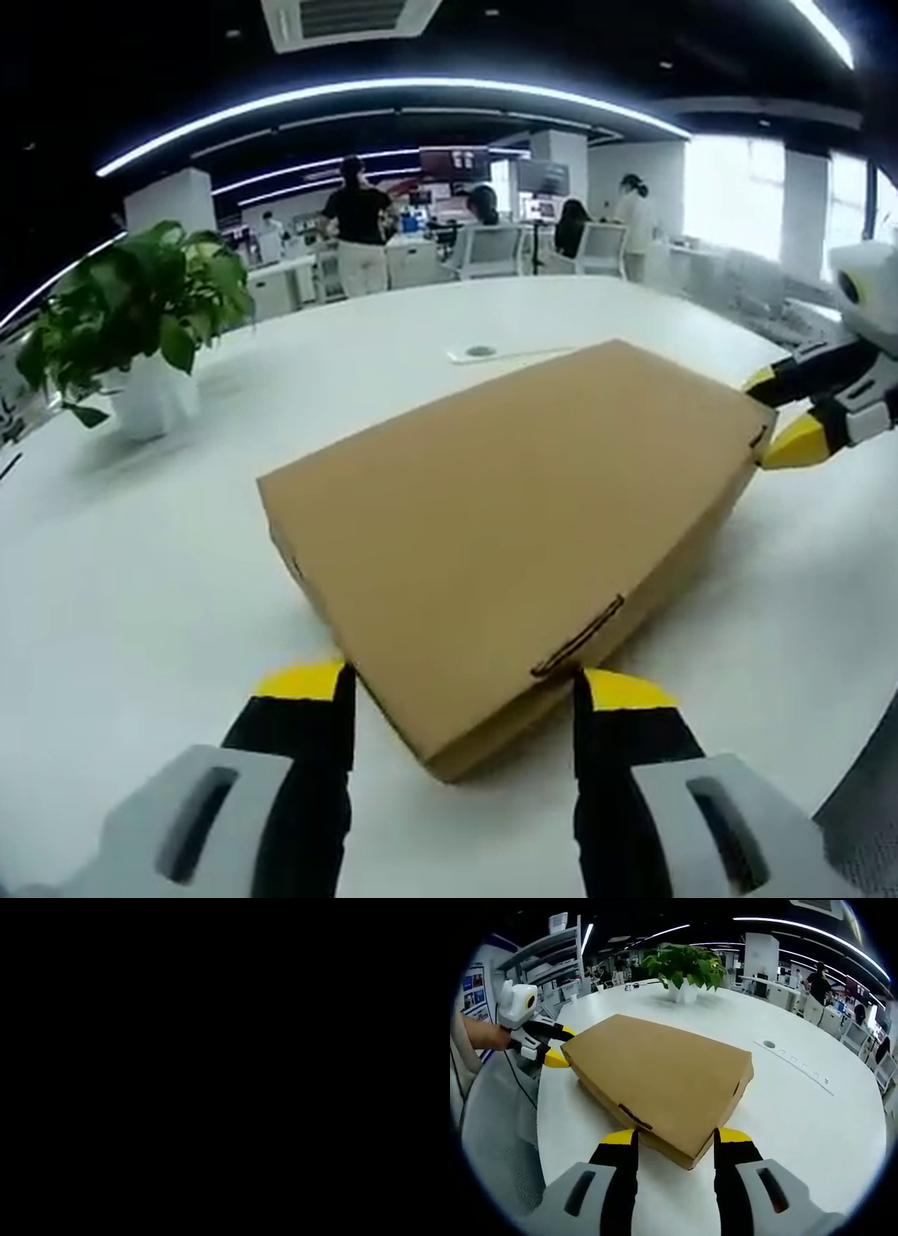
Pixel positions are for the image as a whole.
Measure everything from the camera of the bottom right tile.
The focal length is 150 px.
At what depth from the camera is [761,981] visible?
2.417 meters

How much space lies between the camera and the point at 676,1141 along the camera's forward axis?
95mm

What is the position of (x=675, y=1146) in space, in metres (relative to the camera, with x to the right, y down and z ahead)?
(0.001, 0.056, 0.092)

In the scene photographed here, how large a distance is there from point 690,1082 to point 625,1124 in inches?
3.02

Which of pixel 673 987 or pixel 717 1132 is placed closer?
pixel 717 1132

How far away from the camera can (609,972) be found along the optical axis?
4.445 m

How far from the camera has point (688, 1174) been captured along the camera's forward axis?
146 millimetres

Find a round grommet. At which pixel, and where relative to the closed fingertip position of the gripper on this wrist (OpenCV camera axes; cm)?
(769, 1045), offset (26.3, -11.4, 23.5)

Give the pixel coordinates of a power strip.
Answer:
(803, 1068)

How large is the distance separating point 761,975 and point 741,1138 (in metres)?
5.293

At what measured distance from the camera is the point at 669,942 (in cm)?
482.8

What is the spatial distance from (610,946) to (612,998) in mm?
6021

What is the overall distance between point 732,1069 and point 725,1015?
1.486ft

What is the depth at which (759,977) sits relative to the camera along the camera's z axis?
3574mm

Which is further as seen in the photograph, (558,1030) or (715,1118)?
(558,1030)

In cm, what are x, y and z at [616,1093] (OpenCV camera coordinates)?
(-5.6, 2.7, 13.2)

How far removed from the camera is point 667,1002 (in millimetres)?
677

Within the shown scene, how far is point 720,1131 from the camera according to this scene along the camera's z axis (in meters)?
0.095

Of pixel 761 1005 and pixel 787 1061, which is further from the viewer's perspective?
pixel 761 1005
